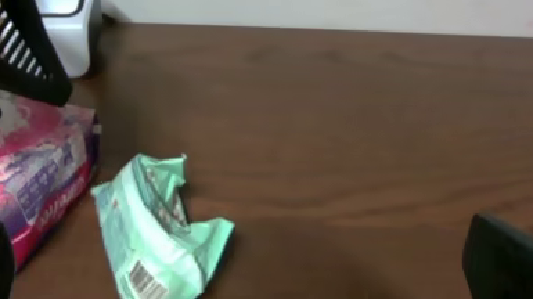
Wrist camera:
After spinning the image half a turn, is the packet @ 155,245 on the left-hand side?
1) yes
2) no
2
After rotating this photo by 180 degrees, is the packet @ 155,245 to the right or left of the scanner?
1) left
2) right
1
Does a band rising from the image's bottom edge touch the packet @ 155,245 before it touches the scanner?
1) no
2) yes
2
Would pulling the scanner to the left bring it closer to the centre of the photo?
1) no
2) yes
1
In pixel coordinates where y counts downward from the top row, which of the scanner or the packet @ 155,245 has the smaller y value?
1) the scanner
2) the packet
1
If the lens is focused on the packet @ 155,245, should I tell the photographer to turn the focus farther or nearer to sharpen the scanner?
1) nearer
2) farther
2
